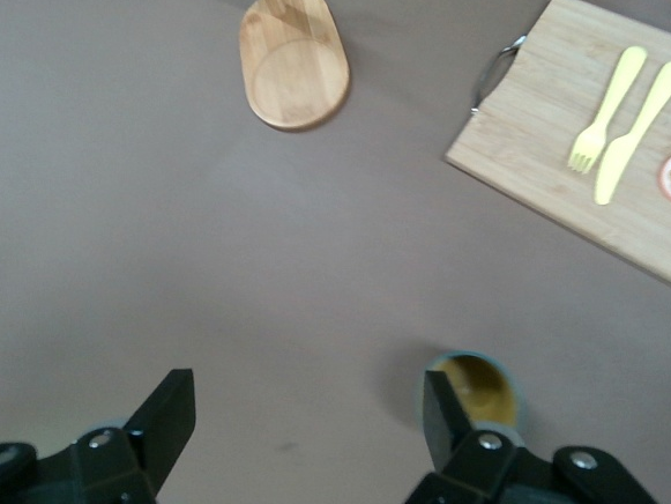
Tell me which way, left or right, the TCP should go for the cup at pixel (477, 390).
Measured against the claw, the cup at pixel (477, 390) lies right.
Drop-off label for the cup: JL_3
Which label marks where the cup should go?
JL_3
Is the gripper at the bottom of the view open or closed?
The gripper is open, with a wide gap between its two black jaws.
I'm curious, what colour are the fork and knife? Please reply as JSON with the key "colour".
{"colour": "yellow"}
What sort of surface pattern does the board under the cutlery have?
It has a pale, streaky wood grain.
Report the depth value at the cup at pixel (477, 390).
The cup at pixel (477, 390) is at a depth of 17.1 in.
